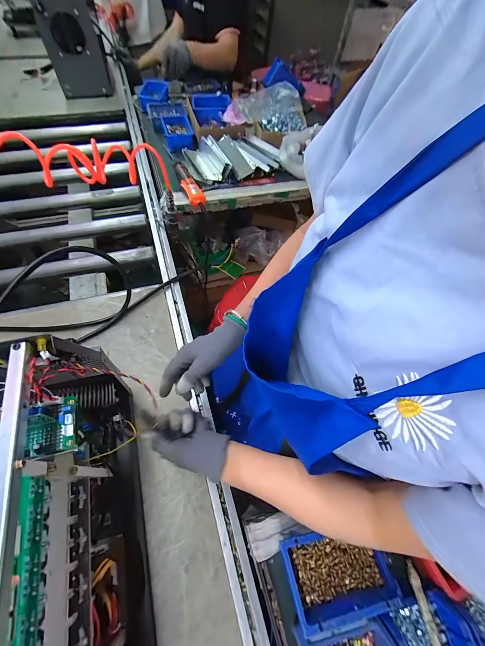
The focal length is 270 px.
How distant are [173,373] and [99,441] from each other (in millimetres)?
213

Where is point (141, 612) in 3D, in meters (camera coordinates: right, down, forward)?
(-0.154, 0.441, 0.361)

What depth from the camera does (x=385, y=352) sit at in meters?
0.189

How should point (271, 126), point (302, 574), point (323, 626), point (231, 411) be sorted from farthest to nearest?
point (271, 126) → point (231, 411) → point (302, 574) → point (323, 626)

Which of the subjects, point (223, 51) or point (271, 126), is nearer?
point (271, 126)

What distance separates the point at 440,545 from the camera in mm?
218

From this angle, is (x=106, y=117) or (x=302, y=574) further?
(x=106, y=117)

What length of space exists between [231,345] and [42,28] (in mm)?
1741

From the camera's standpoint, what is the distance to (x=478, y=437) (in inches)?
5.82

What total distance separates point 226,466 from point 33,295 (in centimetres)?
152.6

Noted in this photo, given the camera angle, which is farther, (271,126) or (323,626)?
(271,126)

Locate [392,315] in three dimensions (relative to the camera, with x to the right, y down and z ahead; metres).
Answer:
(0.098, -0.003, 0.185)

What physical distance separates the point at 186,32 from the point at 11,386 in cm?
184.9

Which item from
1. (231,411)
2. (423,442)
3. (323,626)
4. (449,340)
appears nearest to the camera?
(449,340)

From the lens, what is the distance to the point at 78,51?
1156mm

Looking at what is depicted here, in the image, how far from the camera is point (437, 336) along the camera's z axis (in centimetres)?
16.3

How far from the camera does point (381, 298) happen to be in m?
0.193

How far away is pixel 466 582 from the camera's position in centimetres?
20.7

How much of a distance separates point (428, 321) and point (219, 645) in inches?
21.24

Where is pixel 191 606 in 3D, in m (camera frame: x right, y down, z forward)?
(-0.082, 0.444, 0.378)

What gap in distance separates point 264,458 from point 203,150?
3.333 ft

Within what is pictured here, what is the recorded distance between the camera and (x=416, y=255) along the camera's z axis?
17.5 centimetres

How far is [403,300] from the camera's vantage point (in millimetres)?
181
